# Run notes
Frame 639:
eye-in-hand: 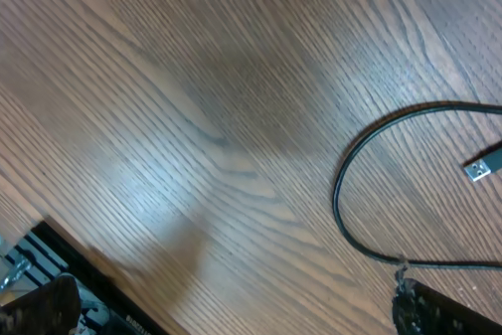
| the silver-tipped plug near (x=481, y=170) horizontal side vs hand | Right |
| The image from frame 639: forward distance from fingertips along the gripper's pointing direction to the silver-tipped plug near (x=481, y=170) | 14.6 cm |
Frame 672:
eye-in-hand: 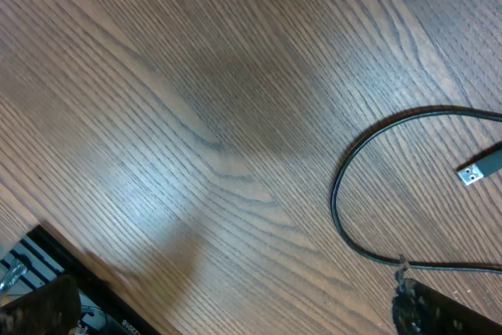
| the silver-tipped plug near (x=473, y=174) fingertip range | 23.2 cm |
